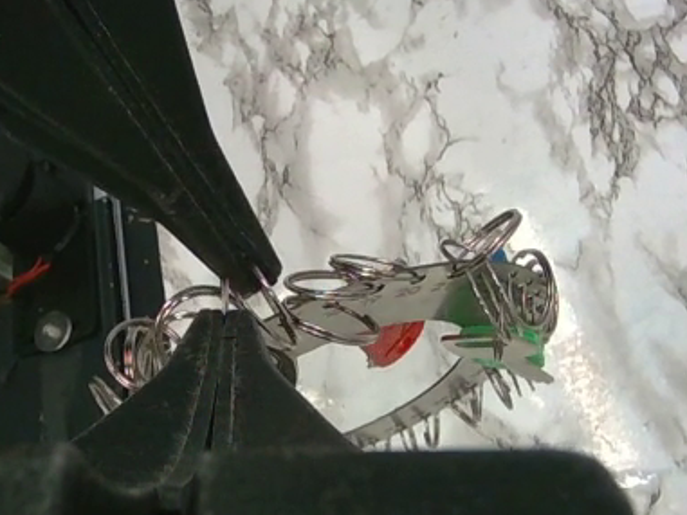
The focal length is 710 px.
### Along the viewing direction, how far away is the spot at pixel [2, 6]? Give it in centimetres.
10.4

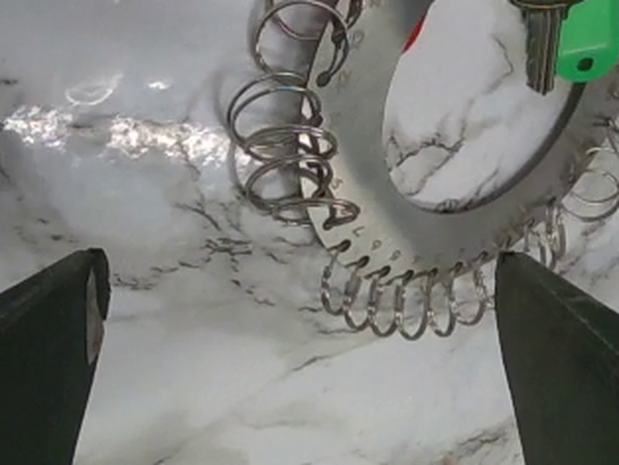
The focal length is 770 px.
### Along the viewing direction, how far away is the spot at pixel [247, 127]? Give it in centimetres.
19.1

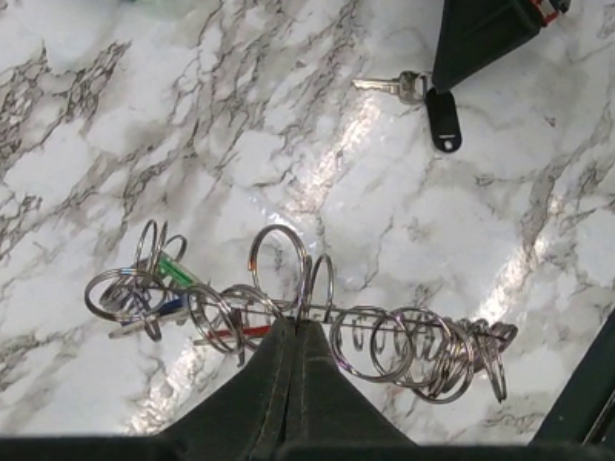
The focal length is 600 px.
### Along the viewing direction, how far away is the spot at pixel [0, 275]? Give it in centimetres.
38.4

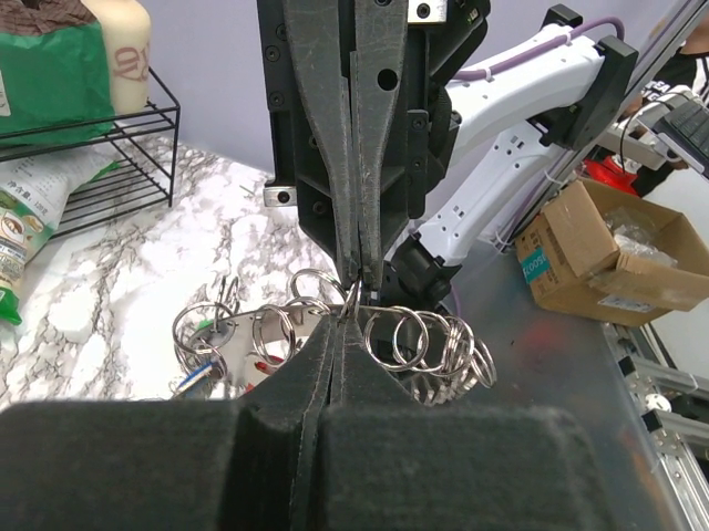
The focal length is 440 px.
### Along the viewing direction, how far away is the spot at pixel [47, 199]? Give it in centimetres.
49.1

